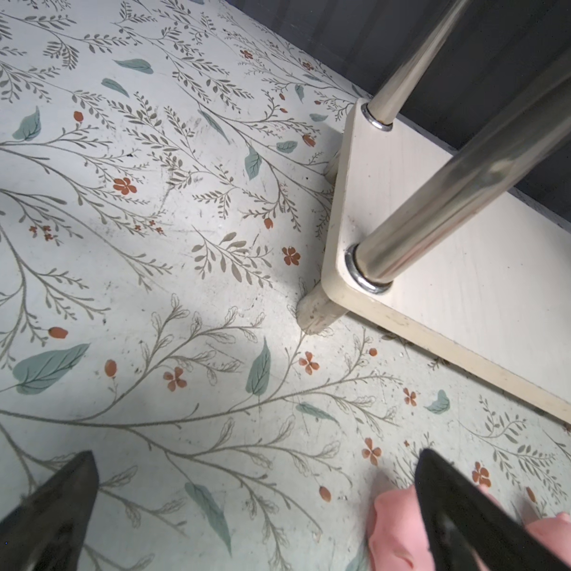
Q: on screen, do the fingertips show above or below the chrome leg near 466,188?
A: below
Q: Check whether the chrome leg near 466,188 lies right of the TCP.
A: yes
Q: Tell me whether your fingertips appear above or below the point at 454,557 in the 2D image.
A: above
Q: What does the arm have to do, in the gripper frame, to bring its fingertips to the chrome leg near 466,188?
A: right: 3.2 inches, up: 2.5 inches, forward: 2.4 inches
